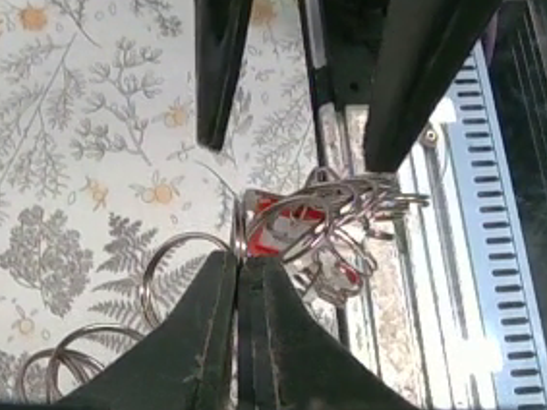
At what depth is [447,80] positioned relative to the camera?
0.413 ft

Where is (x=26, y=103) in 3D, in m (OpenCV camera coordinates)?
(-0.174, -0.071, 0.519)

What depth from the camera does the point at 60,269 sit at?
484 mm

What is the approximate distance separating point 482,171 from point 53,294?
0.998 feet

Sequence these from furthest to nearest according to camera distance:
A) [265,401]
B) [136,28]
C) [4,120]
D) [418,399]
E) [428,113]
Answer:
[136,28] → [4,120] → [418,399] → [428,113] → [265,401]

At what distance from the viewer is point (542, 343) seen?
1.635 feet

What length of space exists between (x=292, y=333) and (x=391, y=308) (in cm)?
40.6

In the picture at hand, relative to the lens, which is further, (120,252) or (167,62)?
(167,62)

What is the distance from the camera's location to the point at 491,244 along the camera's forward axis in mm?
517

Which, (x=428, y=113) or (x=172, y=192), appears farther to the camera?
(x=172, y=192)

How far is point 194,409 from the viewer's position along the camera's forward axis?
0.075m

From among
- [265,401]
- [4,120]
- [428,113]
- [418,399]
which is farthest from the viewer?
[4,120]

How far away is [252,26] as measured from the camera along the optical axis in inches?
21.91

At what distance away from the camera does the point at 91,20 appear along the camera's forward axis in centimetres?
54.6

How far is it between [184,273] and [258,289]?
0.375 metres

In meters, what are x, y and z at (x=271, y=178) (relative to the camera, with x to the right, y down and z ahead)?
(-0.002, -0.018, 0.518)

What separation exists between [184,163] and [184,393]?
44.2 centimetres

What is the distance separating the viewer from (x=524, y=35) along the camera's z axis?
57.6cm

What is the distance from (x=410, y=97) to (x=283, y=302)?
0.042 m

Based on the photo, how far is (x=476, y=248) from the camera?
51.5 cm

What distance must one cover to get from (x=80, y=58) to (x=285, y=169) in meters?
0.168

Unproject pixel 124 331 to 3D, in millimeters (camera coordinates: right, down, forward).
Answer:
(-93, 78, 468)

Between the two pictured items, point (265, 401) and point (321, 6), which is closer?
point (265, 401)
